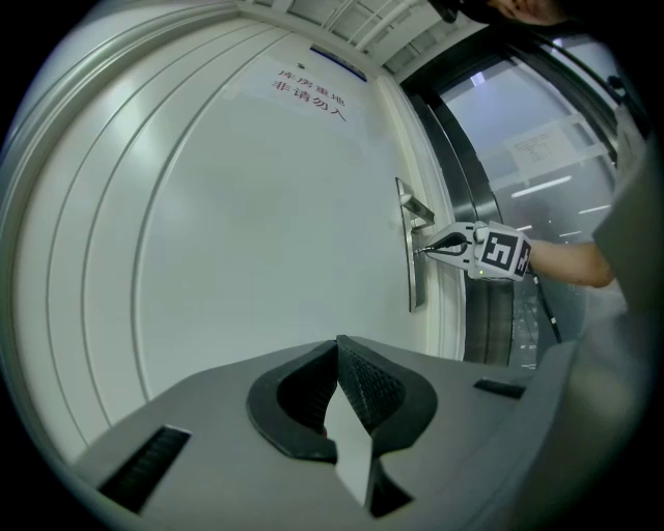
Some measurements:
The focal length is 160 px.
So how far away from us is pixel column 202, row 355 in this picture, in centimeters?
11.9 centimeters
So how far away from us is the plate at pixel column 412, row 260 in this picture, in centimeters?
33.4 centimeters
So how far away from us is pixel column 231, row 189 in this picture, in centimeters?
15.8 centimeters
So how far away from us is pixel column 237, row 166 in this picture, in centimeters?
16.3 centimeters
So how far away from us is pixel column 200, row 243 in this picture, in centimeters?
13.5 centimeters
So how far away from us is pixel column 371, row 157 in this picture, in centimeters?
32.6 centimeters
